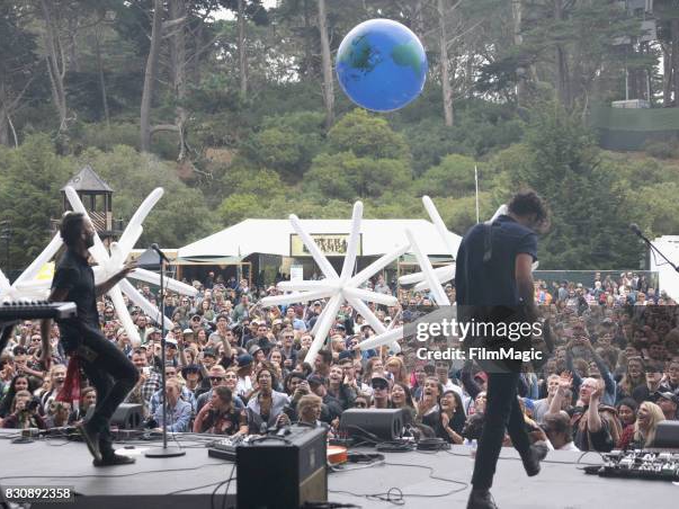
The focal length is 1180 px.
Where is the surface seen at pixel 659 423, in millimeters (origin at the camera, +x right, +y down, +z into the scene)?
(1847, 979, 6825)

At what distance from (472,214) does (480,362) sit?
39614 millimetres

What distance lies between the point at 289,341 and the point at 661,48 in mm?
55456

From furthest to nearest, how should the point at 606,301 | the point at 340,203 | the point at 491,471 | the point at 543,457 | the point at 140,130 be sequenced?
the point at 140,130
the point at 340,203
the point at 606,301
the point at 543,457
the point at 491,471

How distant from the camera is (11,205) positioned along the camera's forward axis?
41.5m

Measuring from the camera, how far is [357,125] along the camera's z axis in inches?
2128

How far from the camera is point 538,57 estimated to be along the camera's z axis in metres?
60.5

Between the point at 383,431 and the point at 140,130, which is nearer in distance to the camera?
the point at 383,431

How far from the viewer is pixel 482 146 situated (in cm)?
5824

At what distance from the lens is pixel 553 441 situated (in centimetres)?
780

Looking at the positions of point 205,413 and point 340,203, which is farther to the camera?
point 340,203

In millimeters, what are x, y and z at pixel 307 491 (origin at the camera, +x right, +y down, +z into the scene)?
(-139, 1045, 5211)

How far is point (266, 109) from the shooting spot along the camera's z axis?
60724 millimetres

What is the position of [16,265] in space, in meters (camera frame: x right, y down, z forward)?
(-10.95, 0.36, 40.08)

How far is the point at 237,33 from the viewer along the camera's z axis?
205 ft

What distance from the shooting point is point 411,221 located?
3537 centimetres

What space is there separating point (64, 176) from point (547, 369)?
3454 cm

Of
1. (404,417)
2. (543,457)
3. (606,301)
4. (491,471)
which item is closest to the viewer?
(491,471)

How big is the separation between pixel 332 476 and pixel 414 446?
1.09m

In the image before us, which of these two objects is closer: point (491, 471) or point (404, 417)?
point (491, 471)

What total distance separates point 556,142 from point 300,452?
3822 cm

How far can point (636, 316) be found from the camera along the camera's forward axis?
37.5 feet

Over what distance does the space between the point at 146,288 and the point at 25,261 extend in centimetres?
1507
